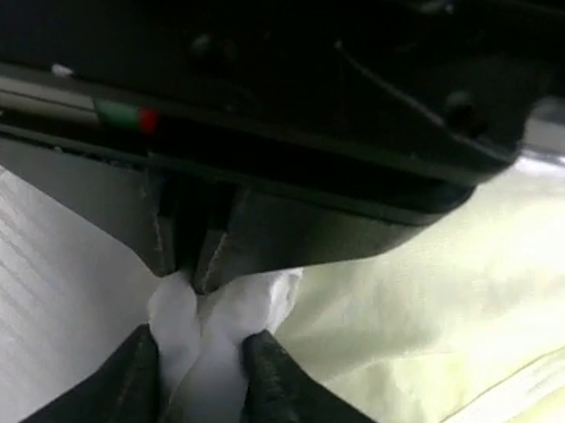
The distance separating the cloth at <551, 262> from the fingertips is 9.9 cm.
